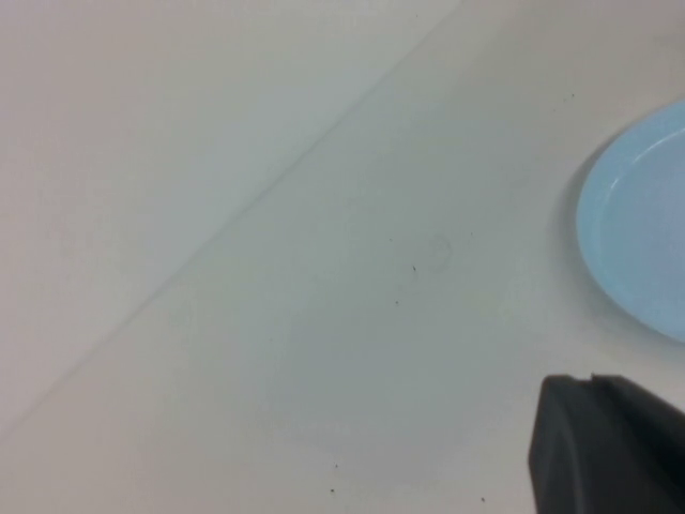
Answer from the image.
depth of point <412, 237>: 45.6 cm
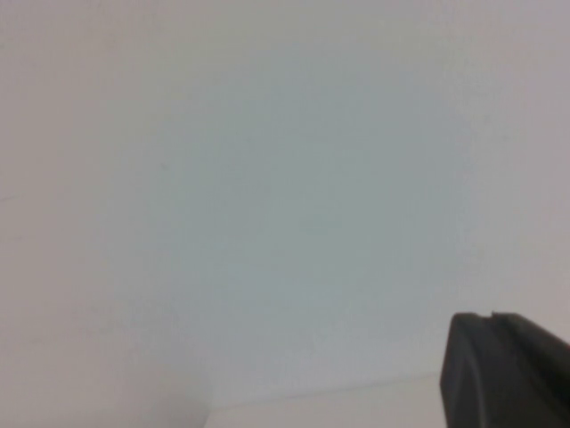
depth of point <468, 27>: 47.6 cm
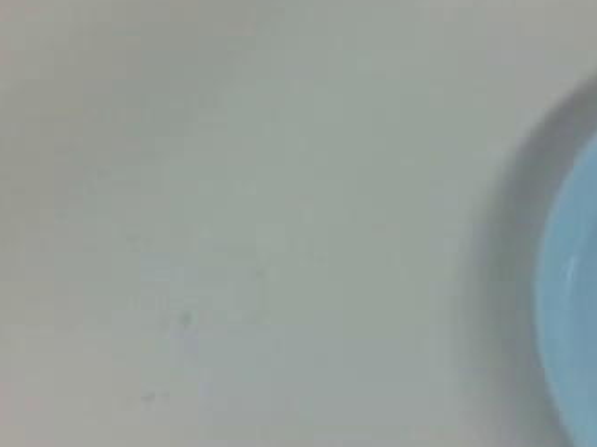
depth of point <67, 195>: 36.0 cm
